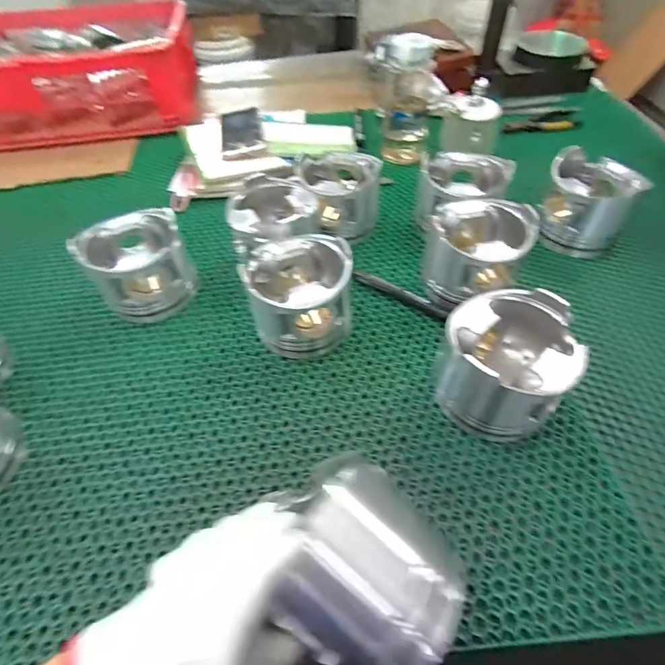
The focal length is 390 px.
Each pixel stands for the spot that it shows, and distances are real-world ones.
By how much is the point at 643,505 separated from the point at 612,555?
0.188 feet

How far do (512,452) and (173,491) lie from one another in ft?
1.03

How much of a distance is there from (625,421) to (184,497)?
0.42 m

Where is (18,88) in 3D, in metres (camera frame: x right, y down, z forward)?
(-0.573, -0.445, 0.719)

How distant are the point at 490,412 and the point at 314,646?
24.2cm

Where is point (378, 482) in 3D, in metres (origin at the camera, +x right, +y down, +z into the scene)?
(0.030, 0.096, 0.253)

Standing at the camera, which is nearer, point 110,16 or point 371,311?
point 371,311

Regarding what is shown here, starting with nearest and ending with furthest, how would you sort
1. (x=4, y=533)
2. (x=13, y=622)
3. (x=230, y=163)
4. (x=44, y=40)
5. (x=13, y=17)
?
1. (x=13, y=622)
2. (x=4, y=533)
3. (x=230, y=163)
4. (x=44, y=40)
5. (x=13, y=17)

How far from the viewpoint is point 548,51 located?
0.82m

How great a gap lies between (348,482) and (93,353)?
0.37 metres

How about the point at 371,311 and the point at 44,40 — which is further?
the point at 44,40

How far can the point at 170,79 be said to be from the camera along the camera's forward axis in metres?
0.75

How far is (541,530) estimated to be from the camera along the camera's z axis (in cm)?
32.5

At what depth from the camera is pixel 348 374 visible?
16.81 inches

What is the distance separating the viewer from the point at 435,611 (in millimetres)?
218

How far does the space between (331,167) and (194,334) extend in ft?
0.99

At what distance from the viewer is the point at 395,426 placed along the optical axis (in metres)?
0.39

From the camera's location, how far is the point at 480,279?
0.45 meters

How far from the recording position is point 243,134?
682mm

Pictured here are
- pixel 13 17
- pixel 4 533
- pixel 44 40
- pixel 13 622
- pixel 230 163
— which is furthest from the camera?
pixel 13 17

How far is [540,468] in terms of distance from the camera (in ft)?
1.17

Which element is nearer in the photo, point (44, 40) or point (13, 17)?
point (44, 40)

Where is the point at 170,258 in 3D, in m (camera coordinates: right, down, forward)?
(-0.186, -0.085, 0.453)
